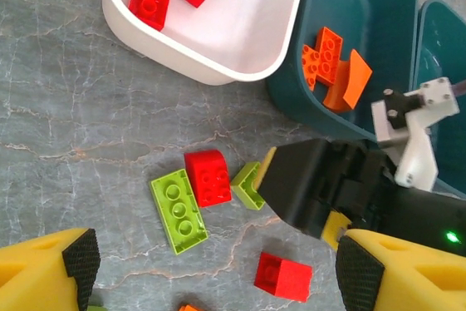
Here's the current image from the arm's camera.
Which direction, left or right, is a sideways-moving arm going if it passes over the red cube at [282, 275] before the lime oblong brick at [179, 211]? left
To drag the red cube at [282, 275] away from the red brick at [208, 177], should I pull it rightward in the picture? yes
